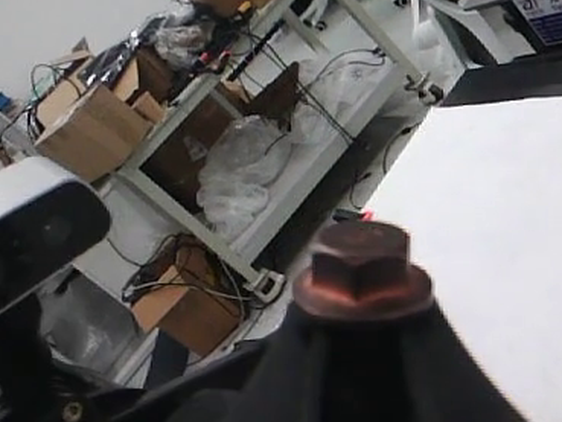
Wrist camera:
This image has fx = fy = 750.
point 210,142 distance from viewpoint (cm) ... 323
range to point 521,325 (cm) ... 51
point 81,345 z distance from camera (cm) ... 341
